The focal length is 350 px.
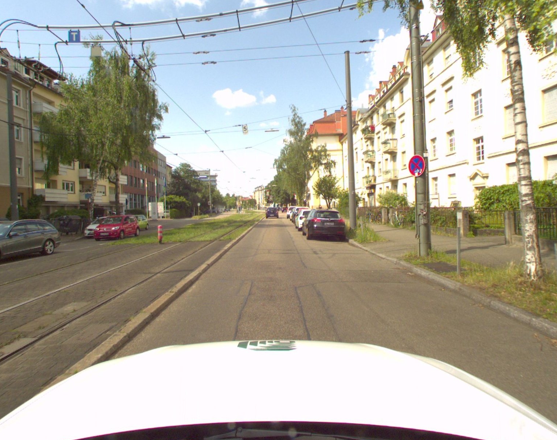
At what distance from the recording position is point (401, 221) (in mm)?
20372

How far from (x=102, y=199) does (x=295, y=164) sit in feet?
87.3

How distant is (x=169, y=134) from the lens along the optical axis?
32.1 metres

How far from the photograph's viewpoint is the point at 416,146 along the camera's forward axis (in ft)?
110

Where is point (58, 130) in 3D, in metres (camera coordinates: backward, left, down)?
(-23.05, 15.02, -5.97)

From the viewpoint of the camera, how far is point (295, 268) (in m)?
8.86

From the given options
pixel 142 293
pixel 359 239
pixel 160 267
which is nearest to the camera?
pixel 142 293

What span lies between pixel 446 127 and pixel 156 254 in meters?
24.7

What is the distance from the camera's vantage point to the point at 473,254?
392 inches

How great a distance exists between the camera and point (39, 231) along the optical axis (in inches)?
528

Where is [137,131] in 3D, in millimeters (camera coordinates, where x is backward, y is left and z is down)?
(-25850, 10718, -6573)

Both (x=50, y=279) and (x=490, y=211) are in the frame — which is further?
(x=490, y=211)

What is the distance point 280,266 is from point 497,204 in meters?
13.8

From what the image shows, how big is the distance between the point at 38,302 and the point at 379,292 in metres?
6.01

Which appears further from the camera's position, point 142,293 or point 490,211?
point 490,211

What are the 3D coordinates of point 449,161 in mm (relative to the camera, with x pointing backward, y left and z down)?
(-27358, -12895, -4403)

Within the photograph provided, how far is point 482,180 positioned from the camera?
23462mm

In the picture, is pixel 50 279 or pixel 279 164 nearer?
pixel 50 279

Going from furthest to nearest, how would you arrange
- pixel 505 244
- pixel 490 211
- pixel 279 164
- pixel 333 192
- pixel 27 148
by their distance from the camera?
pixel 333 192 > pixel 279 164 > pixel 27 148 > pixel 490 211 > pixel 505 244

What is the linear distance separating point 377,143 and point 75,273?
4248 cm

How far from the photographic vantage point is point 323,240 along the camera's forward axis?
1602 cm

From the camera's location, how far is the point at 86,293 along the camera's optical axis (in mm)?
6503

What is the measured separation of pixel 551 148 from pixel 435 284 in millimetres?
14772
